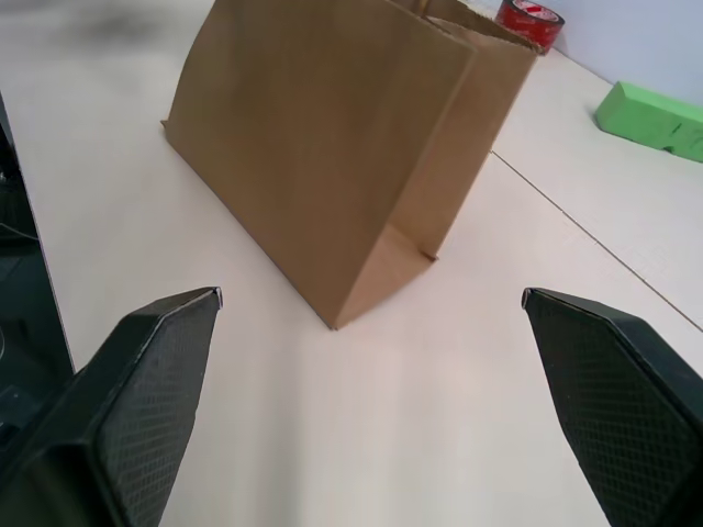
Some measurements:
Operator: The spot at pixel (152, 345) or the spot at pixel (600, 261), farther from camera?
Robot: the spot at pixel (600, 261)
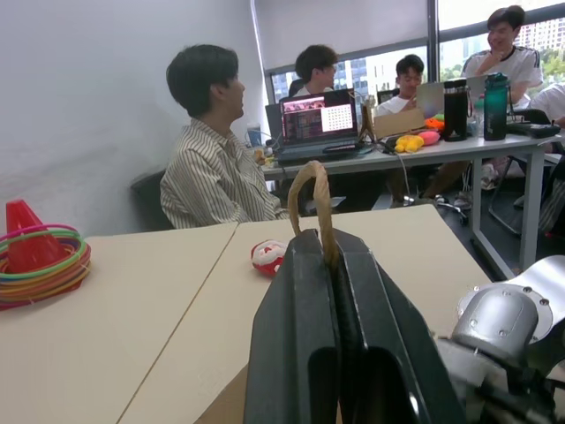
Operator: The spot at pixel (483, 321) or the spot at pixel (30, 224), farther from camera?
Robot: the spot at pixel (30, 224)
